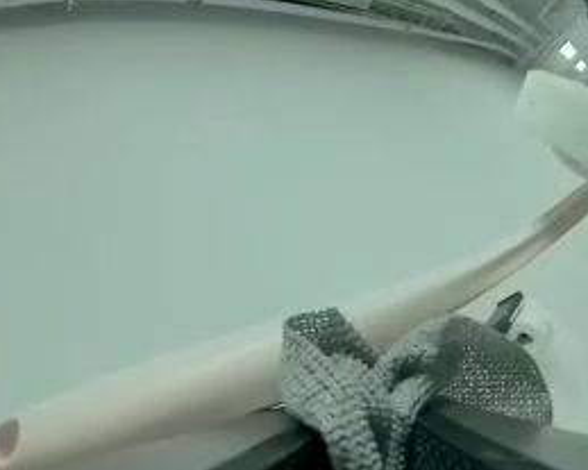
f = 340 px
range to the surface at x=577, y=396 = 0.756 m
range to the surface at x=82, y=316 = 0.539 m
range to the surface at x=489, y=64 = 2.561 m
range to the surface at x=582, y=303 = 1.020 m
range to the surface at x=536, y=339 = 0.697 m
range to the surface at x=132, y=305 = 0.579 m
